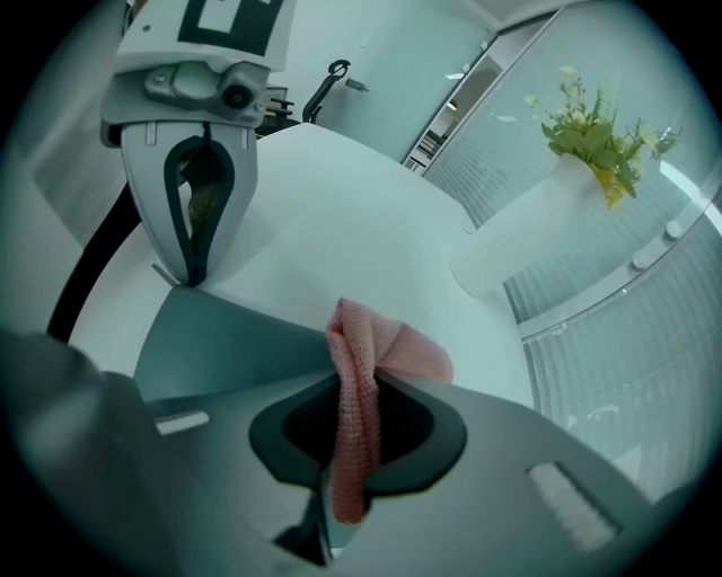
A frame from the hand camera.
The pink cloth at pixel <389, 348> lies at roughly 0.111 m from the camera.
Measured from the camera, the surface at <508, 327> is 0.255 m away.
As for the surface at <434, 294> and the surface at <378, 356>, the farther away is the surface at <434, 294>.
In camera coordinates, the surface at <245, 149> has a depth of 0.087 m.
Measured in 3D, the distance from the surface at <434, 294> to the pink cloth at pixel <389, 348> is 0.122 m.
